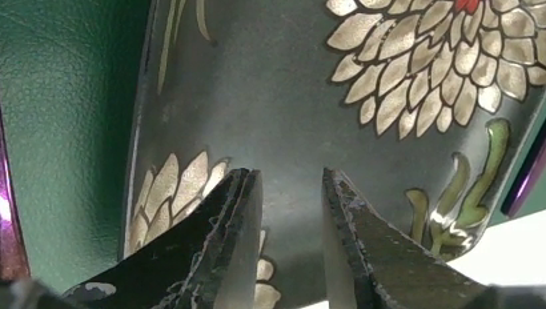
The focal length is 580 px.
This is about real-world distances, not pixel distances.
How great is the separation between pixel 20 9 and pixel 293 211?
123 mm

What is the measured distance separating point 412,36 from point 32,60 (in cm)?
12.7

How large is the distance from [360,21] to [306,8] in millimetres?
24

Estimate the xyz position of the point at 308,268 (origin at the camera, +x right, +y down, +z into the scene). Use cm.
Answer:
(1.5, 4.6, 24.3)

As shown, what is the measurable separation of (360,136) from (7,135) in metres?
0.124

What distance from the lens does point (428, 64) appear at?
220 millimetres

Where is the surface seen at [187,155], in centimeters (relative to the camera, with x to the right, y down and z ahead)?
(-2.6, 0.0, 17.9)

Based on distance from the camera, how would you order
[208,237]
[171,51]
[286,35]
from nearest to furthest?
[208,237] < [171,51] < [286,35]

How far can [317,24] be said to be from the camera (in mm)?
180

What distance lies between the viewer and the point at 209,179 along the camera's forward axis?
19.3cm

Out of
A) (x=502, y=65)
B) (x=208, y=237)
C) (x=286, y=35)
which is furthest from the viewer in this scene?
(x=502, y=65)

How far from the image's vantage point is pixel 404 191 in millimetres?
258

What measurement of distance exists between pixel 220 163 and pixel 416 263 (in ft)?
0.370

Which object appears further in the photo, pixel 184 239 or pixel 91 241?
pixel 91 241

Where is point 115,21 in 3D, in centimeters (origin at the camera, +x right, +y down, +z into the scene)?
(-4.2, -3.6, 15.5)

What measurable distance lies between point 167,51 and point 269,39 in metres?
0.039

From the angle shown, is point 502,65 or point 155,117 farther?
point 502,65

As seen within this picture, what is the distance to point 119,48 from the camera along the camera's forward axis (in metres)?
0.160

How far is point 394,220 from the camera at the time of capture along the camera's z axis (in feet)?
0.857

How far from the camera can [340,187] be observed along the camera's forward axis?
0.128 meters

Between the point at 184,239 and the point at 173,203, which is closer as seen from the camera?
the point at 184,239

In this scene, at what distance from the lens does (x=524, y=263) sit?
1.331 ft

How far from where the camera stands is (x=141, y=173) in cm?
16.1
